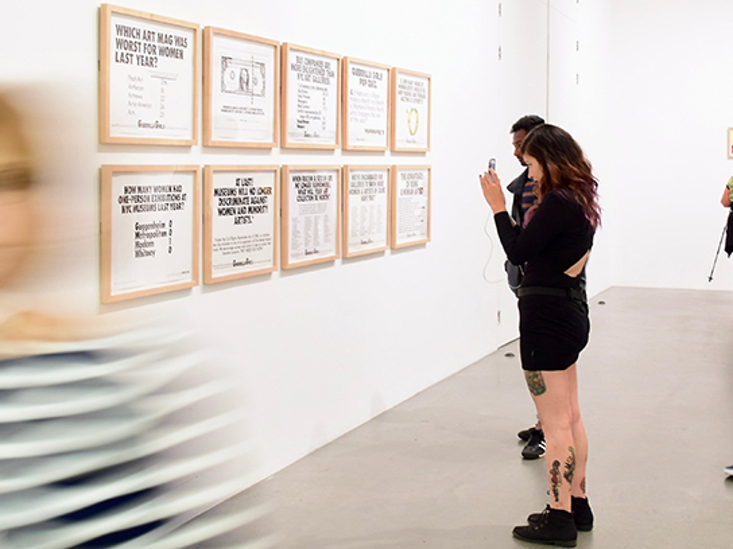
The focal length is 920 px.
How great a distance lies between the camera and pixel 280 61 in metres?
3.94

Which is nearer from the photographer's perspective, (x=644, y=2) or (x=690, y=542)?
(x=690, y=542)

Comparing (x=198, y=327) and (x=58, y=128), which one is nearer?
(x=58, y=128)

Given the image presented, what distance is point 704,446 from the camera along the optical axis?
458cm

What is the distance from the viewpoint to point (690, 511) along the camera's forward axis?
3.71m

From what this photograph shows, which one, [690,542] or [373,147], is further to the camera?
[373,147]

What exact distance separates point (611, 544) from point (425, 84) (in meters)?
3.00

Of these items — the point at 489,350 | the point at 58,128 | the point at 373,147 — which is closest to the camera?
the point at 58,128

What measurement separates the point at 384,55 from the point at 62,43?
94.6 inches

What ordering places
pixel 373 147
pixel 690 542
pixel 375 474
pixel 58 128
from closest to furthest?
pixel 58 128
pixel 690 542
pixel 375 474
pixel 373 147

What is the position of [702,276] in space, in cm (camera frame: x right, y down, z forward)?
(389, 2, 1090)

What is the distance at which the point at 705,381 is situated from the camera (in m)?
5.96

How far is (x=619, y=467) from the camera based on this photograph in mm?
4241

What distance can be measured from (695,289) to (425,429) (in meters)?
7.06

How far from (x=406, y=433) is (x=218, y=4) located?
2307 millimetres

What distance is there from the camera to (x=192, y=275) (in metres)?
3.43

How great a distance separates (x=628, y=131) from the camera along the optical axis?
11107mm

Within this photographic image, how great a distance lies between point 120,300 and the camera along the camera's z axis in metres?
3.06

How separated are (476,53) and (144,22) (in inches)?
142

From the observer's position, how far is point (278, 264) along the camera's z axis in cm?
401

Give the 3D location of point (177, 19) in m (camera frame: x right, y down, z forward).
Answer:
(-0.68, -0.92, 3.28)

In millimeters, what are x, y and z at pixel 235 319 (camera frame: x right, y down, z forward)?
(-532, 182, 3720)

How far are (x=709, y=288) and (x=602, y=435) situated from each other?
6711 millimetres
